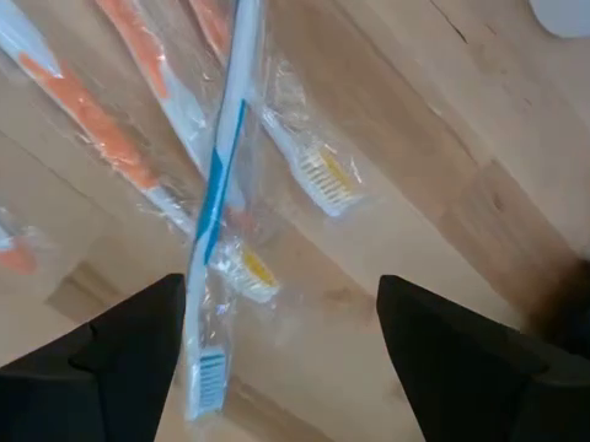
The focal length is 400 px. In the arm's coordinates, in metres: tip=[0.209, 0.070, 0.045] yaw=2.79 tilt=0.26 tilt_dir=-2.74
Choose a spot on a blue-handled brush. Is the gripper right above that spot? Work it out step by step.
Blue-handled brush: pixel (218, 198)
Where the gripper would land: (245, 243)
Gap right in the image ≈ -0.013 m
Gap up in the image ≈ 0.021 m
Image right, in the arm's axes = (cos(yaw), sin(yaw)) = (cos(2.79), sin(2.79)) = (-0.939, 0.344)
Image up, in the arm's axes = (-sin(yaw), cos(yaw)) = (-0.344, -0.939)
Move = gap right × image right + gap up × image up = -0.013 × (-0.939, 0.344) + 0.021 × (-0.344, -0.939) = (0.005, -0.024) m
New position = tip + move = (0.209, 0.070) + (0.005, -0.024) = (0.214, 0.046) m
Length of the move = √(0.005² + (-0.024)²) = 0.025 m
Lined up (within 0.02 m)? 0.025 ≥ 0.02, so no
